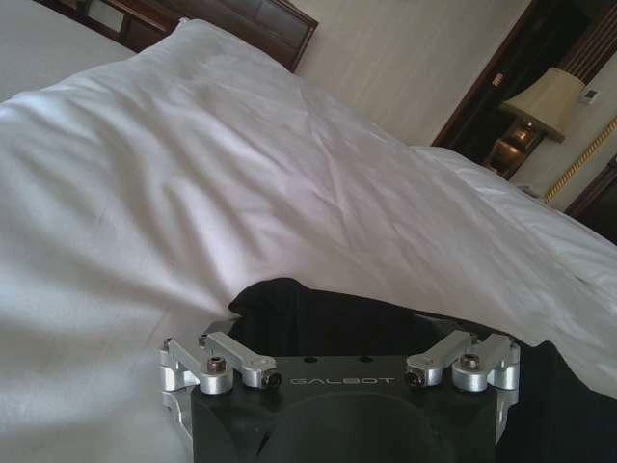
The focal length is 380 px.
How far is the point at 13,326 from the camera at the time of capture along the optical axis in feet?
0.440

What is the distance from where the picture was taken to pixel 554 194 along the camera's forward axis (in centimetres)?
230.0

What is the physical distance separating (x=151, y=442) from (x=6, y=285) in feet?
0.270

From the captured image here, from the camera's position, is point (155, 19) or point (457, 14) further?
point (457, 14)

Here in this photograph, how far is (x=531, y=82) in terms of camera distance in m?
3.280

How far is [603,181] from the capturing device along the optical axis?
200.2cm

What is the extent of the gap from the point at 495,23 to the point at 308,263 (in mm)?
3843

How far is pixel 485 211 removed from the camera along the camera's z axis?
2.809ft

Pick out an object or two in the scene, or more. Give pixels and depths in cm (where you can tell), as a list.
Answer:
- black fabric (318, 319)
- duvet (242, 174): 35.4 cm

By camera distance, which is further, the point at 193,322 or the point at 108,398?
the point at 193,322

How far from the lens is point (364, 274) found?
31.0 cm

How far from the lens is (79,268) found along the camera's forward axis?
16.6 centimetres

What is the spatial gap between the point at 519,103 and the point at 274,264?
100.88 inches

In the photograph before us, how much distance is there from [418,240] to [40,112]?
40.0 centimetres

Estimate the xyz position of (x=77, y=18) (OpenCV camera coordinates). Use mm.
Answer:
(-1692, -1586, 2735)

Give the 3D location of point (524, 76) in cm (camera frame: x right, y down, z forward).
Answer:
(186.5, -139.9, 328.7)

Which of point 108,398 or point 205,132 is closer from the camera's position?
point 108,398

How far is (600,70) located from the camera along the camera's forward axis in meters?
2.339
